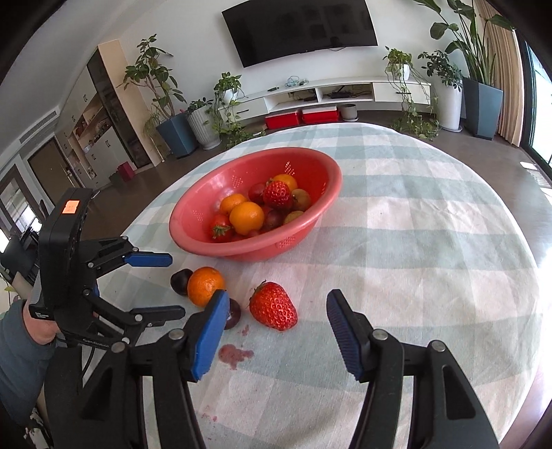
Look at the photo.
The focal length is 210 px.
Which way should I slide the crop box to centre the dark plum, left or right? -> Left
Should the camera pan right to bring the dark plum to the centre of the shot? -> No
